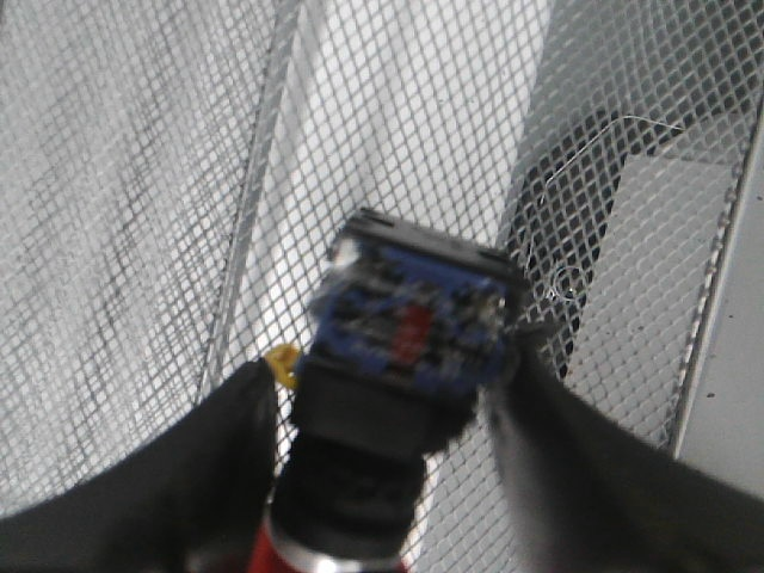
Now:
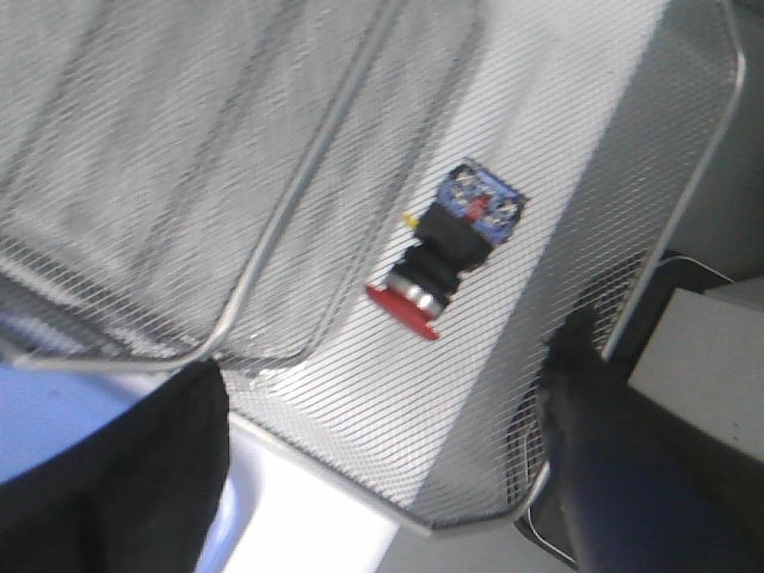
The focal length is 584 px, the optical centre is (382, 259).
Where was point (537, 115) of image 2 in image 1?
[430, 23]
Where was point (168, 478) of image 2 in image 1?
on the gripper
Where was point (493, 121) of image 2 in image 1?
[364, 51]
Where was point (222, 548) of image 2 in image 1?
out of view
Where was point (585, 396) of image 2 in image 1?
on the gripper
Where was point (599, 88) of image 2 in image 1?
out of view
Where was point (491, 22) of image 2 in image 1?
out of view
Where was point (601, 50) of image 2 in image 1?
out of view
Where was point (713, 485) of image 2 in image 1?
on the gripper
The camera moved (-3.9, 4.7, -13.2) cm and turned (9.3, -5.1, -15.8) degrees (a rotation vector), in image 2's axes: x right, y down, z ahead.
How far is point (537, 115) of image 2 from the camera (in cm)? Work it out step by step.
Same point in image 1: (430, 23)
Lens distortion: small
Corrected for the turn = (430, 23) rotated by (-9.3, 5.1, 15.8) degrees = (527, 151)
Disparity in y = 151 - 115 = 36 px
Pixels from centre = 151 - 259 = -108 px
Depth = (focal length * move down - pixels from centre * move ahead) / disparity = (584 * 4.7 - (-108) * (-13.2)) / 36 = (2744.8 - 1425.6) / 36 = 1319.2 / 36 = 36.6 cm
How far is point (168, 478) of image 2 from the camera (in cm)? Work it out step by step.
Same point in image 1: it moves with the camera, so can't triangulate
Estimated depth: about 8.4 cm
